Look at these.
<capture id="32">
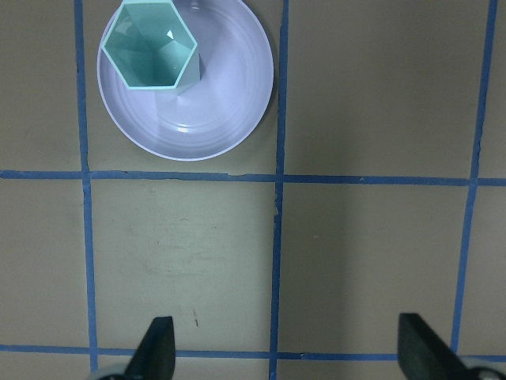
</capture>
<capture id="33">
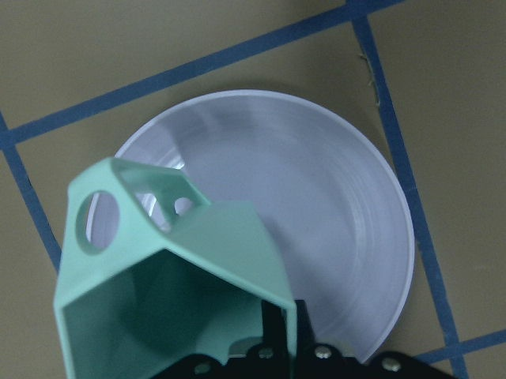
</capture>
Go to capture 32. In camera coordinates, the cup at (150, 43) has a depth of 40.9 centimeters.
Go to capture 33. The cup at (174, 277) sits 21.1 centimeters from the camera.
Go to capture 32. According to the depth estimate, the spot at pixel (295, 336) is 48.7 centimeters from the camera.
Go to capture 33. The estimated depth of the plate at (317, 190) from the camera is 23.6 centimeters.
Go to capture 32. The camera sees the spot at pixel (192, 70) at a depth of 37.0 centimeters.
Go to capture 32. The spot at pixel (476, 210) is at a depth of 46.1 centimeters.
